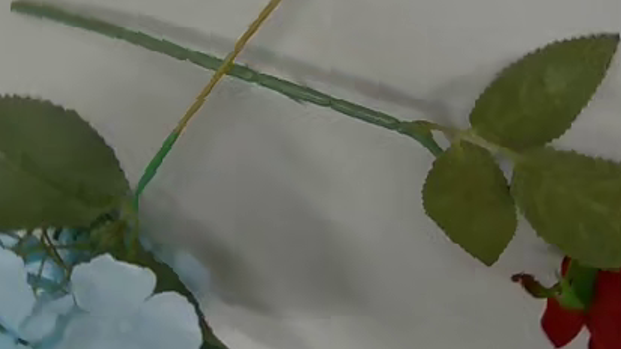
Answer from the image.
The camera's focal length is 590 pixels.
depth from camera for the stem @ x=27, y=6
Measure in cm. 27.3 centimeters.
How wide does the hand have to open to take the leaf @ x=540, y=97? Measure in cm. 2.9 centimeters.
Depth estimate for the leaf @ x=540, y=97, please. Measure in cm. 22.3 centimeters.
